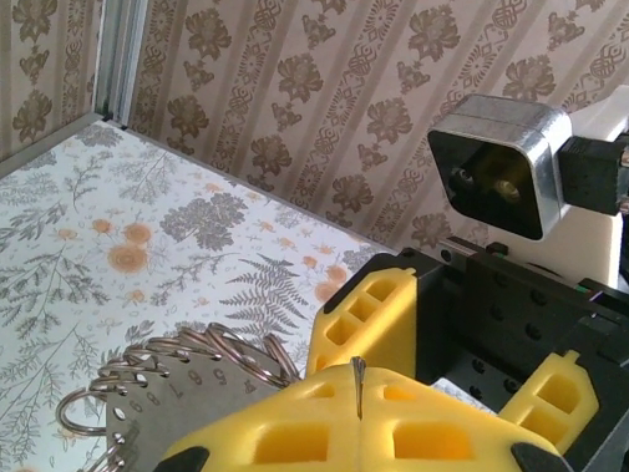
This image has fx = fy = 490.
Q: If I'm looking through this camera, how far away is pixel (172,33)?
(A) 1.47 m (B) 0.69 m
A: B
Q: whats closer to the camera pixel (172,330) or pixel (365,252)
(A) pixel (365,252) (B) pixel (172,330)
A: B
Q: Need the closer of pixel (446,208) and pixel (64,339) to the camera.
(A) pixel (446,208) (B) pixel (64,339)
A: B
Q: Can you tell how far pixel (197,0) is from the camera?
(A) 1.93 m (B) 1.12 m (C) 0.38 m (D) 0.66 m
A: D
